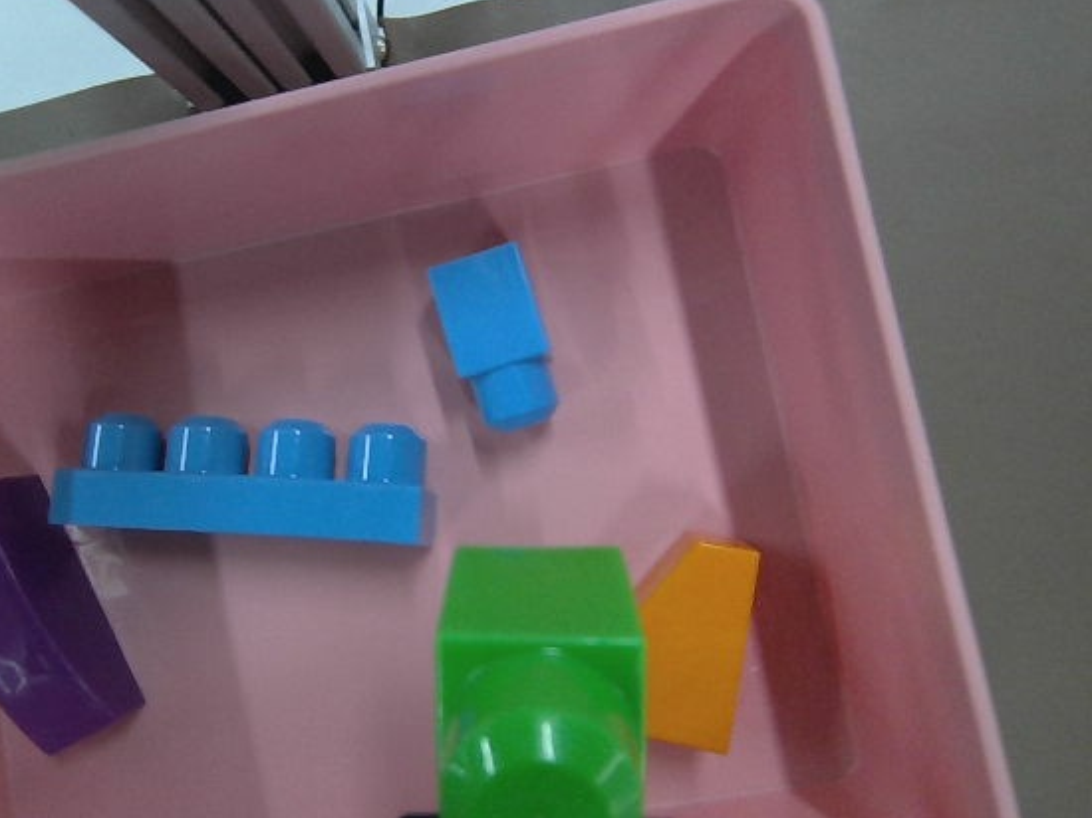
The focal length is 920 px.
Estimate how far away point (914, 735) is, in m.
0.249
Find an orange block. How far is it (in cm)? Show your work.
Location: (695, 594)
Edges: (673, 741), (704, 541)
Apparent span = √((704 - 673)² + (741 - 541)²) = 202 px
Actual span ≈ 6.2 cm
Depth = focal length · actual span / apparent span = 920 · 6.2 / 202 = 28.2 cm
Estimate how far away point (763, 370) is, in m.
0.316
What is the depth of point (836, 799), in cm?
29.7
